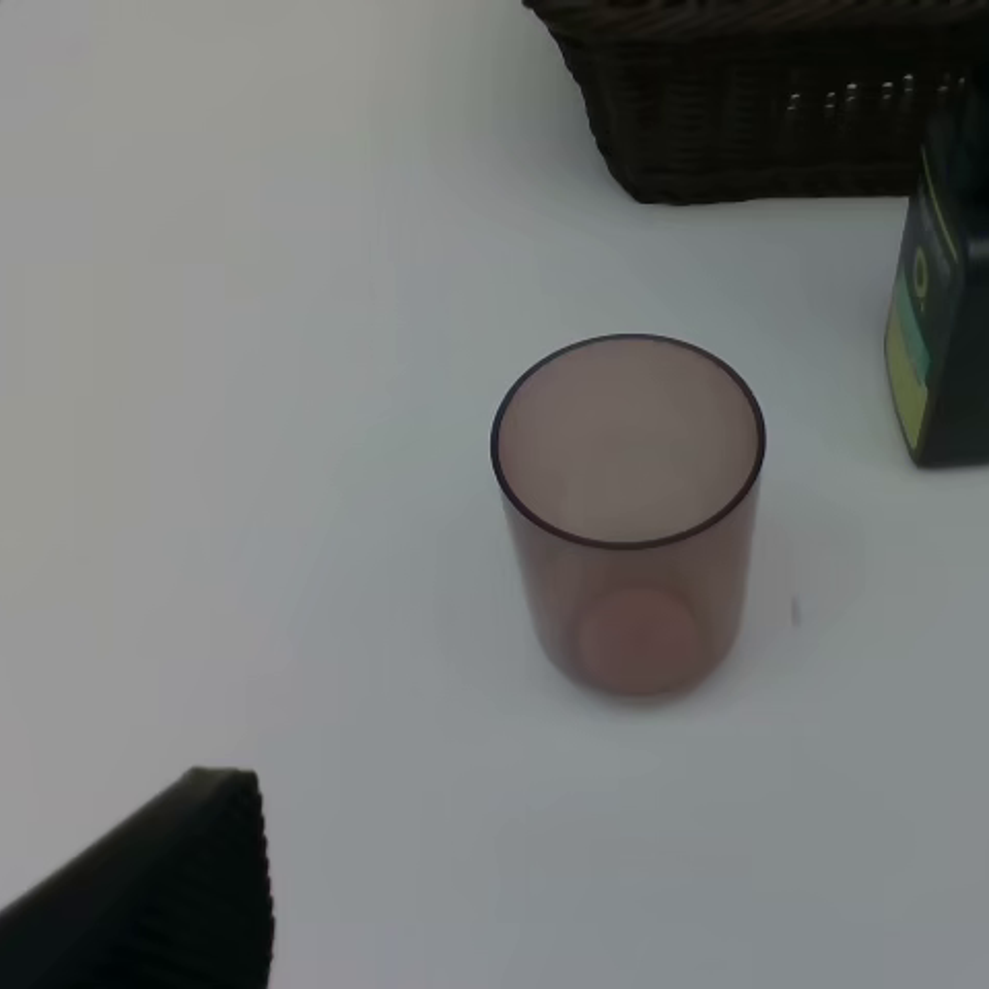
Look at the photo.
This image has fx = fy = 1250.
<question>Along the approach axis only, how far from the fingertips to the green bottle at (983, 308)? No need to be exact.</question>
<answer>24 cm</answer>
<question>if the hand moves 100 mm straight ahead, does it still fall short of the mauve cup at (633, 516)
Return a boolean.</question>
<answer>true</answer>
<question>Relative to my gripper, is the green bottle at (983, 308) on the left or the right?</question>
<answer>right</answer>
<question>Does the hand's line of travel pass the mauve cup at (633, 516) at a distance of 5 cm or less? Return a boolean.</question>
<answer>false</answer>
